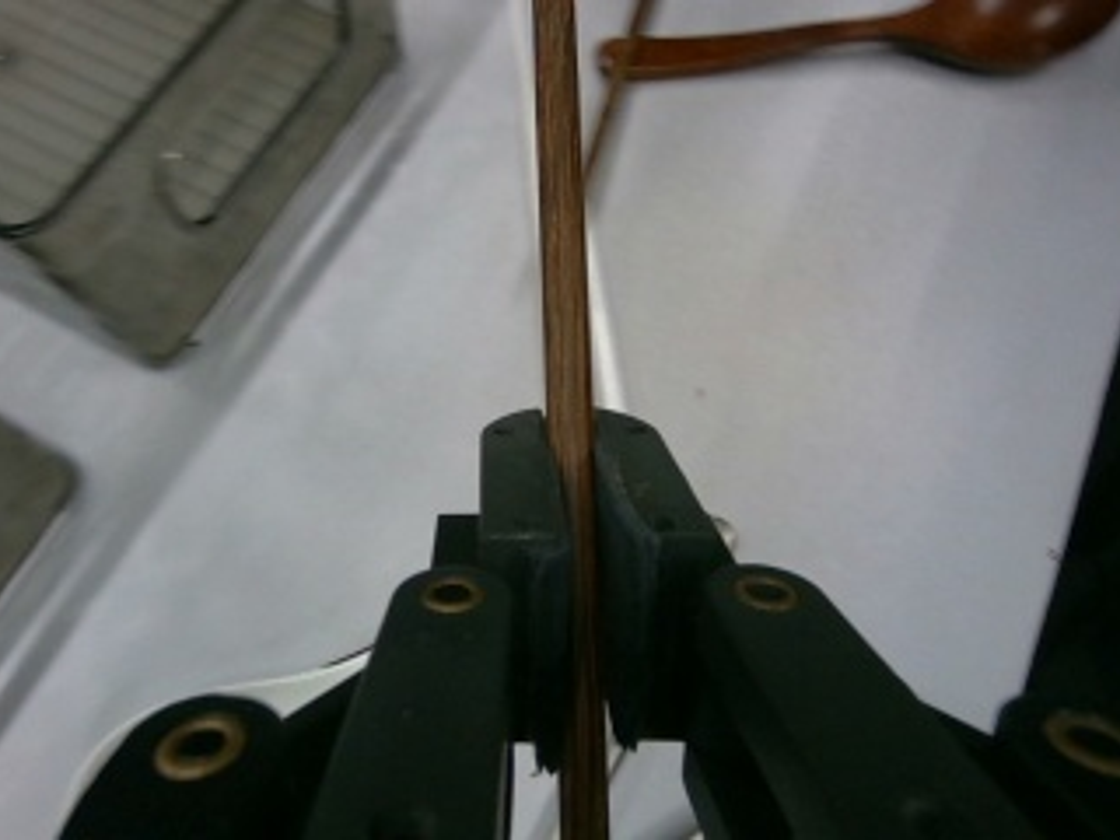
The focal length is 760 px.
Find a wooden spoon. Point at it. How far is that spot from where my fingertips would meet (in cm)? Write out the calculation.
Where the fingertips would meet: at (564, 471), depth ≈ 11.4 cm
Wooden spoon: at (988, 36), depth ≈ 26.3 cm
Ahead = object depth - fingertip depth = 26.3 - 11.4 = 14.9 cm
Right of the fingertips ≈ 16.1 cm
Down from the fingertips ≈ -14.2 cm
Straight-line distance = sqrt(ahead^2 + right^2 + down^2) = sqrt(14.9^2 + 16.1^2 + (-14.2)^2) = 26.1 cm
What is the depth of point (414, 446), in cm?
22.8
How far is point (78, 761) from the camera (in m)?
0.198
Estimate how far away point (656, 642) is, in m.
0.078
